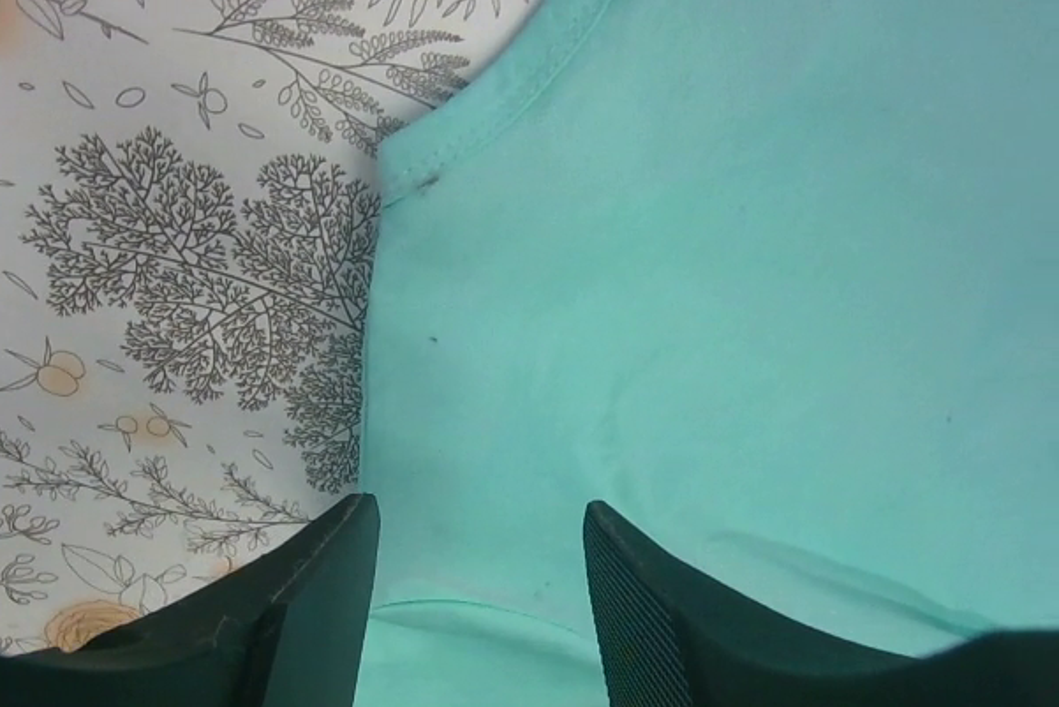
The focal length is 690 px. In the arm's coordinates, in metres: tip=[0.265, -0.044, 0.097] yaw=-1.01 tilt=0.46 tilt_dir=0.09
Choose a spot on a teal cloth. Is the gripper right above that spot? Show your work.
Teal cloth: at (716, 275)
Going straight down, the gripper lands at: (422, 373)
Error right in the picture ≈ 0.097 m
Error up in the picture ≈ 0.026 m
Picture right, in the arm's axes = (cos(yaw), sin(yaw)) = (cos(-1.01), sin(-1.01)) = (0.532, -0.847)
Picture up, in the arm's axes = (-sin(yaw), cos(yaw)) = (0.847, 0.532)
Move = error right · picture right + error up · picture up = 0.097 · (0.532, -0.847) + 0.026 · (0.847, 0.532) = (0.074, -0.068) m
Goal = tip + move = (0.265, -0.044) + (0.074, -0.068) = (0.339, -0.112) m
Distance to move = √(0.074² + (-0.068)²) = 0.100 m
Lined up (within 0.02 m)? 0.100 ≥ 0.02, so no
